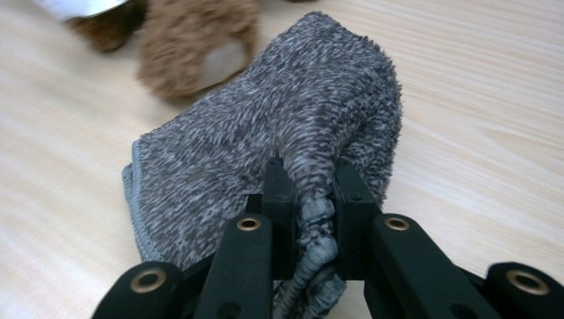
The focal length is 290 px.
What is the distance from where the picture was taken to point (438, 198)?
169mm

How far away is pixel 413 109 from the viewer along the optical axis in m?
0.205

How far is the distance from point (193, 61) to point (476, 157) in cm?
19.2

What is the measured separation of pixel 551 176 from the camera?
0.176m

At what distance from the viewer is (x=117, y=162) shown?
18.3 centimetres

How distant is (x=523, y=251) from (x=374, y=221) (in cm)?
13.8

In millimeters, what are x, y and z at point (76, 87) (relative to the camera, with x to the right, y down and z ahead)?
(-156, -55, 218)

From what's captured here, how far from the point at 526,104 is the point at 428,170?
101 millimetres

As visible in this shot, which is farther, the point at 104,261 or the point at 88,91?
the point at 88,91

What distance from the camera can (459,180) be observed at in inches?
6.91

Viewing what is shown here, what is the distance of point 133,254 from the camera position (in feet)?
0.501

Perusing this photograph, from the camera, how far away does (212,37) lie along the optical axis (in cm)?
18.5

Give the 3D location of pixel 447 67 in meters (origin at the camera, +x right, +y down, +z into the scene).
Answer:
(0.132, -0.073, 0.228)

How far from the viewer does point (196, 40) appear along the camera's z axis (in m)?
0.182

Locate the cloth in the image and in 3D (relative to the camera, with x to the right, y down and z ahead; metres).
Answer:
(280, 133), at (-0.001, -0.010, 0.109)

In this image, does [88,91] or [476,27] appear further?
[476,27]

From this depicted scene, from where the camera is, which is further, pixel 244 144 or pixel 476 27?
pixel 476 27

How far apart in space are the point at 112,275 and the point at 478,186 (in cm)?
21.1
